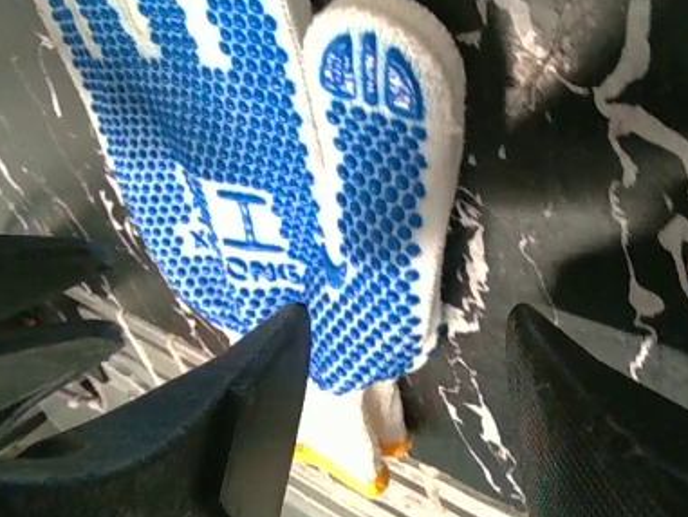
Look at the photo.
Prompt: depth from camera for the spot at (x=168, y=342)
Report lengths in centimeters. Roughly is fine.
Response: 36 cm

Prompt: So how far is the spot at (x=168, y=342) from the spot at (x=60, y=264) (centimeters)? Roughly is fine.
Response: 19 cm

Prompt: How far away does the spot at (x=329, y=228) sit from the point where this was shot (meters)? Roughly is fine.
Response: 0.16 m

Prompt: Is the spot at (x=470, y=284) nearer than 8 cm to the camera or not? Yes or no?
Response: no

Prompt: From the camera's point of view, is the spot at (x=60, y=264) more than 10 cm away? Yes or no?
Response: yes

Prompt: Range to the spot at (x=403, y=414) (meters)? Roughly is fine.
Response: 0.23 m

